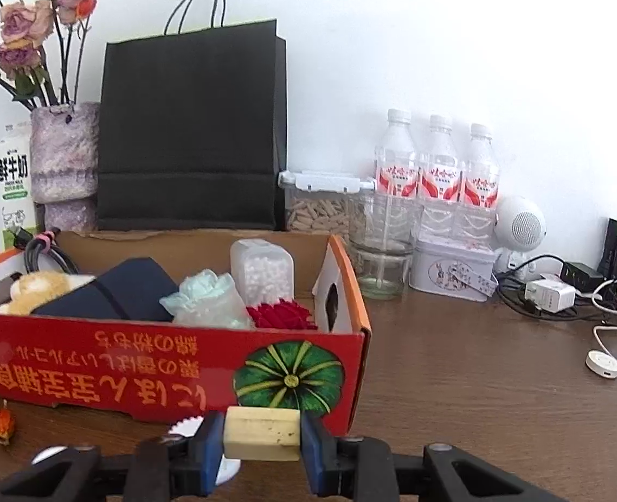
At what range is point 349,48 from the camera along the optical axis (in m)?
0.549

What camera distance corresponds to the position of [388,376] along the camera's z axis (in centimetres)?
29.1

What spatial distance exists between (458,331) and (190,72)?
440 mm

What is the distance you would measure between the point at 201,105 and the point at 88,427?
0.404 m

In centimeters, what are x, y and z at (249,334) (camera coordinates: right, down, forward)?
(-2.9, 4.1, 19.6)

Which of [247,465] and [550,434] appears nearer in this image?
[247,465]

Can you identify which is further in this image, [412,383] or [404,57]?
[404,57]

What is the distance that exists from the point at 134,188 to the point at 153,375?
0.376m

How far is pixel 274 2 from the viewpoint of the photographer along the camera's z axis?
537 mm

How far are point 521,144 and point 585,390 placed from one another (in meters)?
0.409

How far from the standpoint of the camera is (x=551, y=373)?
1.018 feet

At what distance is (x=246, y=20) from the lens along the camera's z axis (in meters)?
0.546

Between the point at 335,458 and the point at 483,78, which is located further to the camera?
the point at 483,78

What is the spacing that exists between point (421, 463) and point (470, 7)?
0.657 meters

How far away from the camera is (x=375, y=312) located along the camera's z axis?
0.412 meters

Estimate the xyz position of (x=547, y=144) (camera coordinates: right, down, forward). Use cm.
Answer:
(38.6, -18.8, 55.5)

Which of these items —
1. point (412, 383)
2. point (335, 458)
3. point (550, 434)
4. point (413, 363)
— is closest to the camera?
point (335, 458)

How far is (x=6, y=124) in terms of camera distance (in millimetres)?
609

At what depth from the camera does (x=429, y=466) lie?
80 mm

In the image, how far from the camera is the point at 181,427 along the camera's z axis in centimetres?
19.4

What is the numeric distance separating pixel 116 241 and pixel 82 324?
24.4 cm

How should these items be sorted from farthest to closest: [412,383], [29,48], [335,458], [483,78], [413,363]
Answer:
[483,78] → [29,48] → [413,363] → [412,383] → [335,458]

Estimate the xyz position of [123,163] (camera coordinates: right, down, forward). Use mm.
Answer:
(-246, -129, 503)
